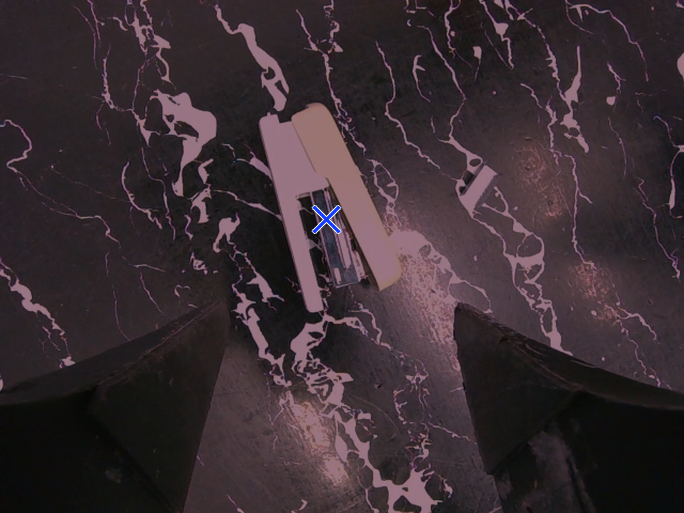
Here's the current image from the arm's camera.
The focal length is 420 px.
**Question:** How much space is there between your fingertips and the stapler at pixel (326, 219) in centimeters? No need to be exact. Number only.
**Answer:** 8

